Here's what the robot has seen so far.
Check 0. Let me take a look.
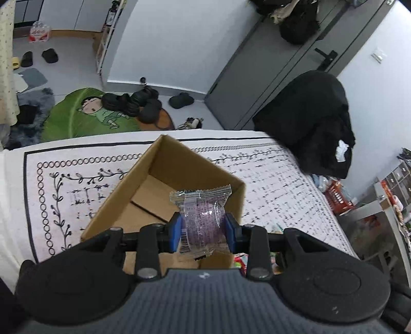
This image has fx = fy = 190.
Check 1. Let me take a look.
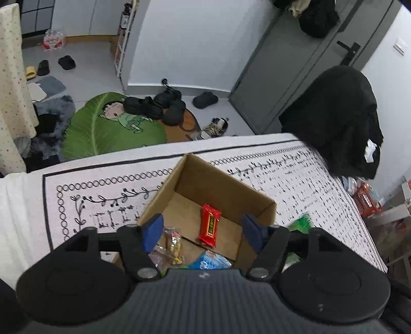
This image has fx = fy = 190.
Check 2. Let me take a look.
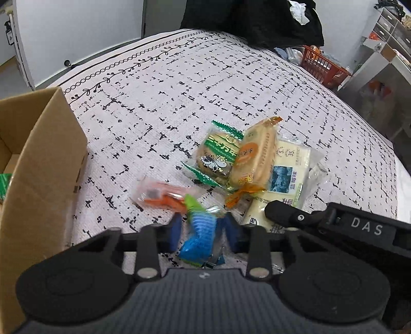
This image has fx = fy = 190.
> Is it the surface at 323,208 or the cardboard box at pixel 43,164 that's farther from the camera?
the surface at 323,208
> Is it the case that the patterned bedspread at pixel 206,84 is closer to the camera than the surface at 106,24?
yes
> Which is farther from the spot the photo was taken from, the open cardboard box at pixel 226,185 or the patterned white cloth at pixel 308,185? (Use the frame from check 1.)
the patterned white cloth
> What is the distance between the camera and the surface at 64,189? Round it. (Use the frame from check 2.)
13 cm
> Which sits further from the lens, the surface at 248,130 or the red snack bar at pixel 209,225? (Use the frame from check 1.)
the surface at 248,130
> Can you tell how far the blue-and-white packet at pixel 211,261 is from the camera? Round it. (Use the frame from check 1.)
26 cm
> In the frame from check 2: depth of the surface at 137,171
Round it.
20 cm
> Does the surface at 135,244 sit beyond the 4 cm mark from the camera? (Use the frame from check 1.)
yes
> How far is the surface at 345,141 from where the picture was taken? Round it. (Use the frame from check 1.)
51 cm
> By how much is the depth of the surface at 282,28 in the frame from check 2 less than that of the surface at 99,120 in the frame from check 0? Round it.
50 cm
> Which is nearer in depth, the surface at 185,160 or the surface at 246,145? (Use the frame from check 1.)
the surface at 185,160
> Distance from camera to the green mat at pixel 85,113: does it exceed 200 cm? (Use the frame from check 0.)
no
